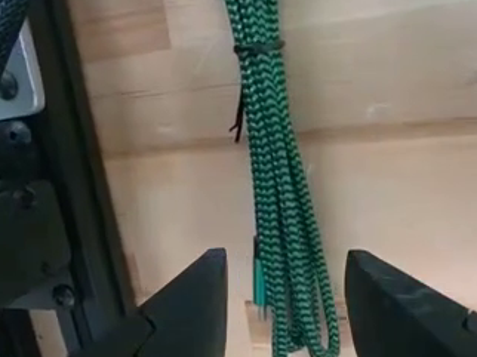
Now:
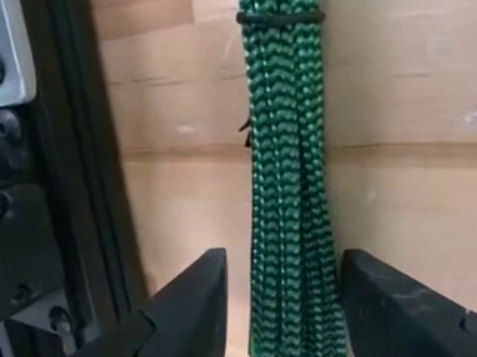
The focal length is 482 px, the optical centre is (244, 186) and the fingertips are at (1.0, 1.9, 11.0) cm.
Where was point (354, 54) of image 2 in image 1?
[295, 69]
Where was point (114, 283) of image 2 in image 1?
[106, 262]
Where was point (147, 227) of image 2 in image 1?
[128, 214]
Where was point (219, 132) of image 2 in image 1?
[194, 130]
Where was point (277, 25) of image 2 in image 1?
[263, 52]
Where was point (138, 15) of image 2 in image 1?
[120, 43]
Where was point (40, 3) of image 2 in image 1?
[44, 34]
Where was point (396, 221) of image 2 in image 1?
[332, 185]
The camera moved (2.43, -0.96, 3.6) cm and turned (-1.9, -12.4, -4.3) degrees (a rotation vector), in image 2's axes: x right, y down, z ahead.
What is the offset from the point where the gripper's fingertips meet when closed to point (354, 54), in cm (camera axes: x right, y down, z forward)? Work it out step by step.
Match in image 1: (295, 69)
Lens distortion: small
Corrected for the turn = (295, 69) rotated by (1.9, 12.4, 4.3) degrees = (416, 54)
Parallax in x = 416 − 354 = 62 px
Pixels from centre = 416 − 244 = 172 px
Depth = (focal length × move right − pixels from centre × move ahead) ÷ parallax = (482 × 2.43 − 172 × 3.6) ÷ 62 = (1171.26 − 619.2) ÷ 62 = 552.06 ÷ 62 = 8.9 cm
Right of the camera = (x − centre x) × depth ÷ focal length = (354 − 244) × 8.9 ÷ 482 = 2.0 cm
Down from the camera = (y − centre y) × depth ÷ focal length = (54 − 186) × 8.9 ÷ 482 = -2.4 cm
From the fingertips = (right, down, depth) − fingertips = (2.0, -2.4, 8.9) − (1.0, 1.9, 11.0) = (1.0, -4.3, -2.1) cm
Would the fingertips close on that exact spot? no
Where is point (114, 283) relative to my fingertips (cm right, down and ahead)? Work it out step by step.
Match in image 1: (106, 262)
Lens distortion: small
Corrected for the turn = (106, 262) rotated by (1.9, 12.4, 4.3) degrees = (210, 237)
Parallax in x = 210 − 114 = 96 px
Pixels from centre = 210 − 244 = -34 px
Depth = (focal length × move right − pixels from centre × move ahead) ÷ parallax = (482 × 2.43 − (-34) × 3.6) ÷ 96 = (1171.26 − (-122.4)) ÷ 96 = 1293.66 ÷ 96 = 13.5 cm
Right of the camera = (x − centre x) × depth ÷ focal length = (114 − 244) × 13.5 ÷ 482 = -3.6 cm
Down from the camera = (y − centre y) × depth ÷ focal length = (283 − 186) × 13.5 ÷ 482 = 2.7 cm
From the fingertips = (right, down, depth) − fingertips = (-3.6, 2.7, 13.5) − (1.0, 1.9, 11.0) = (-4.6, 0.8, 2.5) cm
Would the fingertips close on that exact spot? no
